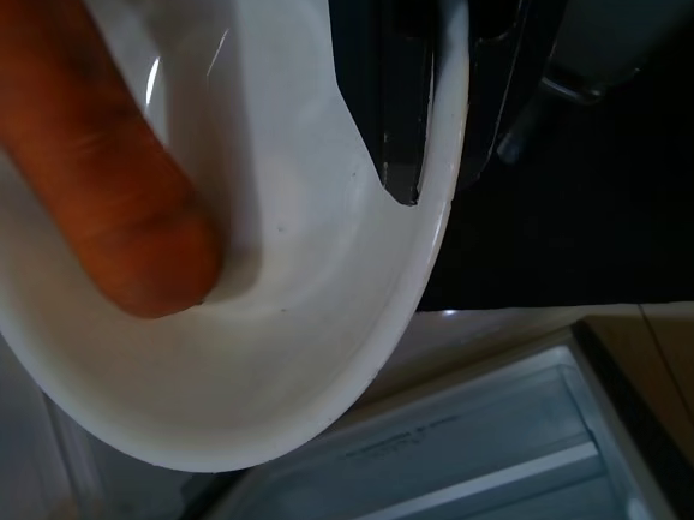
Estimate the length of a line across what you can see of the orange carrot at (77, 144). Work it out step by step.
Physical size: about 3.4 cm
Opposite edges: (23, 177), (139, 108)
Size in pixels = sqrt((139 - 23)^2 + (177 - 108)^2) = 135 px
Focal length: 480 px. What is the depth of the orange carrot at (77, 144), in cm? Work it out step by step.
Depth = focal length * physical size / size in pixels = 480 * 3.4 / 135 = 12.1 cm
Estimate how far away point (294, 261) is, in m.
0.135
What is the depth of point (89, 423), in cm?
10.8
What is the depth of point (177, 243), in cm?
12.8
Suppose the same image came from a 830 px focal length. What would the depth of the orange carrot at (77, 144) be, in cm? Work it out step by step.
Depth = focal length * physical size / size in pixels = 830 * 3.4 / 135 = 20.9 cm
